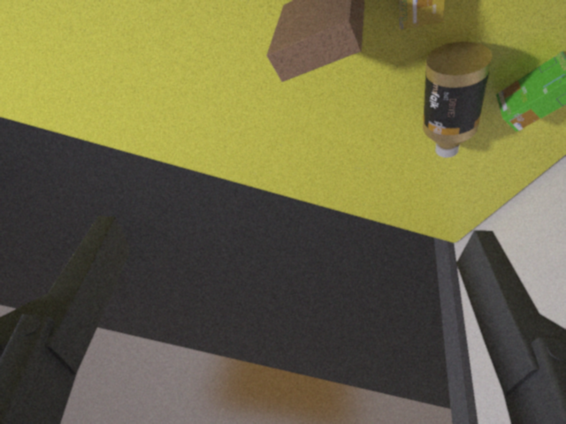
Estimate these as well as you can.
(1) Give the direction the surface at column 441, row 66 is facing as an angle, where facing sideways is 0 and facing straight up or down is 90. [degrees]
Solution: 0
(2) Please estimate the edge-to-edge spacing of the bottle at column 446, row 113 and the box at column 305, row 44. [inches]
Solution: 3.7
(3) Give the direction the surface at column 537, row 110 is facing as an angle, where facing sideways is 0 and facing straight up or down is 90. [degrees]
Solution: 90
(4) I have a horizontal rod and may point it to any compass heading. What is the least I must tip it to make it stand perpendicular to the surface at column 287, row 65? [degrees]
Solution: 90
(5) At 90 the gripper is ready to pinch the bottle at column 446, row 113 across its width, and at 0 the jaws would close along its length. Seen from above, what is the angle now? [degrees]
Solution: 76
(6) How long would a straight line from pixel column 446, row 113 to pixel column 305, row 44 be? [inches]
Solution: 7.8
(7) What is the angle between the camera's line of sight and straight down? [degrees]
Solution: 54
